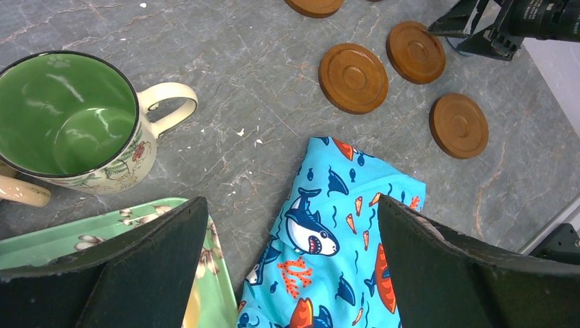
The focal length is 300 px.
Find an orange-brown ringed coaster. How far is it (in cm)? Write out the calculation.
Pixel: (353, 78)
Edge pixels: (326, 52), (379, 105)
Apparent size = √((379 - 326)² + (105 - 52)²) = 75 px
True size ≈ 10.8 cm
Depth = focal length × true size / apparent size = 300 × 10.8 / 75 = 43.2 cm
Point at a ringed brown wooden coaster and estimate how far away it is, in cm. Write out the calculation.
Pixel: (416, 51)
Edge pixels: (392, 30), (438, 76)
Apparent size = √((438 - 392)² + (76 - 30)²) = 65 px
True size ≈ 10.7 cm
Depth = focal length × true size / apparent size = 300 × 10.7 / 65 = 49.4 cm
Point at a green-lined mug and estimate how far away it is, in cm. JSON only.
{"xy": [79, 134], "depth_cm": 30.9}
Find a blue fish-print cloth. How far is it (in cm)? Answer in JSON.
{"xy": [312, 281], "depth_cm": 33.0}
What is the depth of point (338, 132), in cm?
41.3
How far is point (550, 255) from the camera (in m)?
0.47
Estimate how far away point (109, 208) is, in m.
0.31
